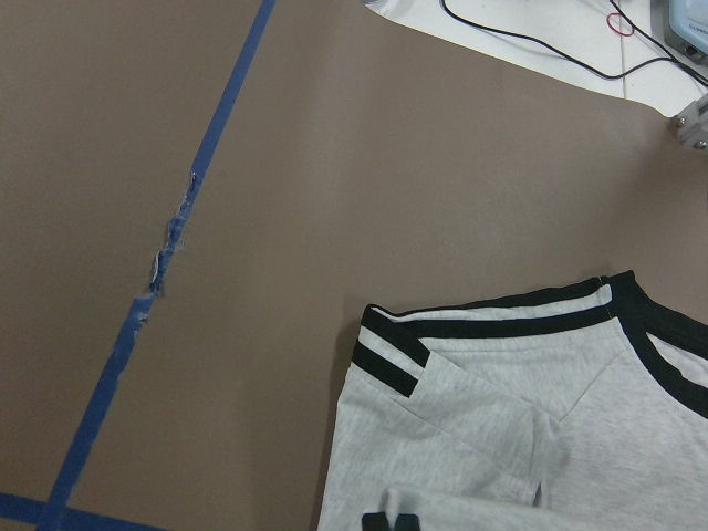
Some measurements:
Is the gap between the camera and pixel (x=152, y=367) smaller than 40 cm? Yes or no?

Yes.

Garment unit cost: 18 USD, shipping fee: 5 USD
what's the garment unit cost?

The garment unit cost is 18 USD.

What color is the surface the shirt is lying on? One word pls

Brown

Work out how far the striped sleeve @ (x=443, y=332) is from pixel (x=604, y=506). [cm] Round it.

14 cm.

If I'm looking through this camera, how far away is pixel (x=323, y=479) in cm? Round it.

28 cm.

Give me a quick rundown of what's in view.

A light grey garment with black and white striped trim lies folded on a brown surface, partly cut off at the right and bottom edges. Blue tape lines run along the left side, with one worn, torn-looking stretch. At the top right there's a white area with black cables and part of a light blue device, and dark gripper tips show at the bottom edge.

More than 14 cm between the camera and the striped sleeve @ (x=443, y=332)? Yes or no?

Yes.

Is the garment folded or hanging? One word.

Folded

